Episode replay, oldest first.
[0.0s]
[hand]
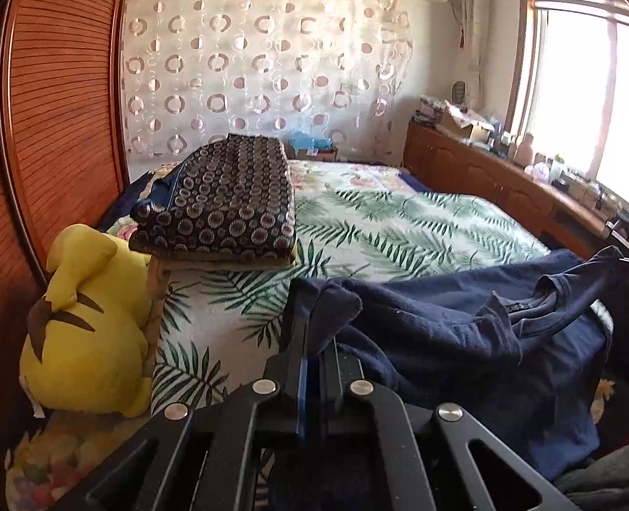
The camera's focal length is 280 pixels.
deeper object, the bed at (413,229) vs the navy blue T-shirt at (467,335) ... the bed
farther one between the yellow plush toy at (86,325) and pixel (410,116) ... pixel (410,116)
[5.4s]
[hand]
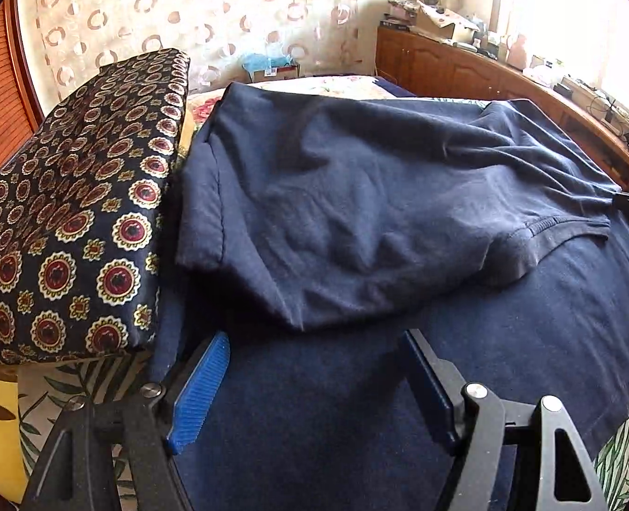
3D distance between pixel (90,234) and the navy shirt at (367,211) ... 14.2 cm
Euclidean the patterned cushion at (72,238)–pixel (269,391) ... 9.7 cm
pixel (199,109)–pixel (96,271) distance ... 111.5 cm
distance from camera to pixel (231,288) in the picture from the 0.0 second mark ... 29.8 cm
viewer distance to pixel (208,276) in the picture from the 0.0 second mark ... 31.1 cm
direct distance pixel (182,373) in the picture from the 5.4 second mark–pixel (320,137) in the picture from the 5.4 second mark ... 17.2 cm
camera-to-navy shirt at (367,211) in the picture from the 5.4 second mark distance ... 16.7 cm
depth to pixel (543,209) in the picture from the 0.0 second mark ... 112.7 cm
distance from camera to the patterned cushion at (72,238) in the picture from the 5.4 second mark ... 7.3 cm
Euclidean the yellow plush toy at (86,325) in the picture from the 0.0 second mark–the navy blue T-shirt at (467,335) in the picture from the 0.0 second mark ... 48.0 cm
